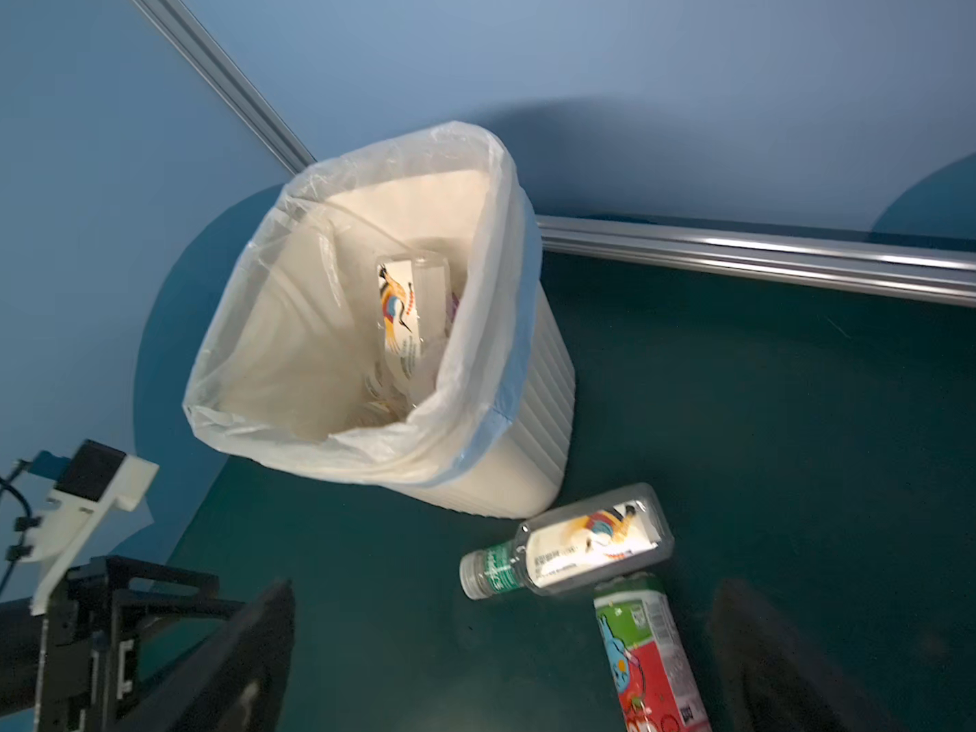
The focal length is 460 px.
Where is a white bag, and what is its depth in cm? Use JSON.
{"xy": [426, 191], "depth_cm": 39.1}
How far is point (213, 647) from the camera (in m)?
0.075
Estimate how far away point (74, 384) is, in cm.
59.7
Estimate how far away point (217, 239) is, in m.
0.696
